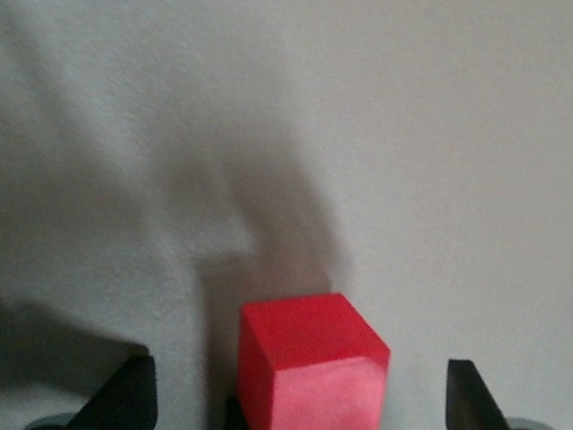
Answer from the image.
State the lateral offset of the red cube with respect to the gripper tips.

I'd say 0.4cm right.

What's the camera's distance to the red cube?

I'd estimate 13.0cm.

